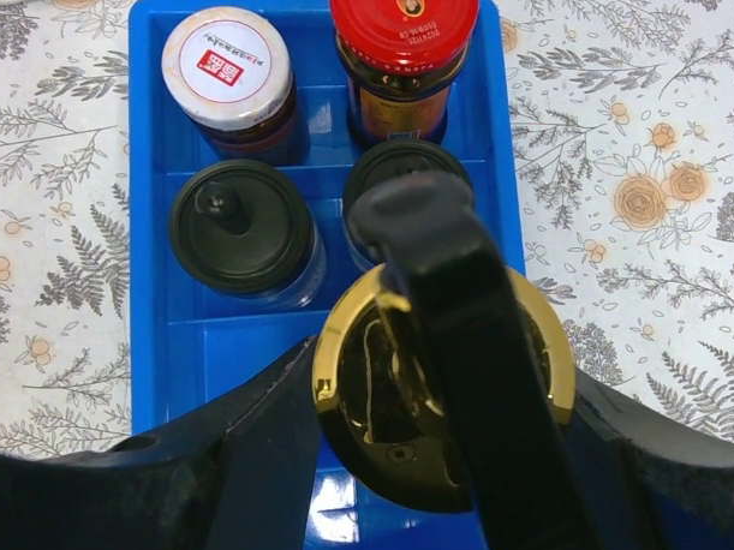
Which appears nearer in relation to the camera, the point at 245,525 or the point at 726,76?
the point at 245,525

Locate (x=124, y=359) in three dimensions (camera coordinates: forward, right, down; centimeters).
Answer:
(34.6, -15.2, 5.4)

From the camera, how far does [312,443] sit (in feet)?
0.41

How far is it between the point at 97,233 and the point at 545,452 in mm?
348

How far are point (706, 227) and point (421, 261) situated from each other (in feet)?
1.21

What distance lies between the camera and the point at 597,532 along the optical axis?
7.7cm

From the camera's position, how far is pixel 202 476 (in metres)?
0.07

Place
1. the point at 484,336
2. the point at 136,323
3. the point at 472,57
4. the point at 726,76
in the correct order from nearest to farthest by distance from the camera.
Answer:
the point at 484,336, the point at 136,323, the point at 472,57, the point at 726,76

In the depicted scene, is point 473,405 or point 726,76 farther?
point 726,76

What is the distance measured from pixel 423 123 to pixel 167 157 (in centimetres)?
13.9

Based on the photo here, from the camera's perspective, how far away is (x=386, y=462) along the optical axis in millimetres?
111

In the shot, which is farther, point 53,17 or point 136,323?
point 53,17

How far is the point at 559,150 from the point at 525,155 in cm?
2.6

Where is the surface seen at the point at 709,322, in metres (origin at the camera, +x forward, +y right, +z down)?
(0.343, 0.244, 0.034)

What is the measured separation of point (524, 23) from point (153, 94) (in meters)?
0.26

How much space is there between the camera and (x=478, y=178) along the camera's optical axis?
298 mm

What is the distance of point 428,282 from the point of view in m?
0.08

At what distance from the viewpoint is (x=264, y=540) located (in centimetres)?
9.0

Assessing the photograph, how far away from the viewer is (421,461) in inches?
4.40

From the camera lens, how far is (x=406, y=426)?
0.367 ft

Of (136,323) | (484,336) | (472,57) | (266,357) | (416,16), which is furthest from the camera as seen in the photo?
(266,357)

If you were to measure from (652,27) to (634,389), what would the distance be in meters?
0.28

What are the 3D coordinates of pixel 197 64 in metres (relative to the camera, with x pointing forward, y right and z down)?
(0.265, -0.081, -0.103)
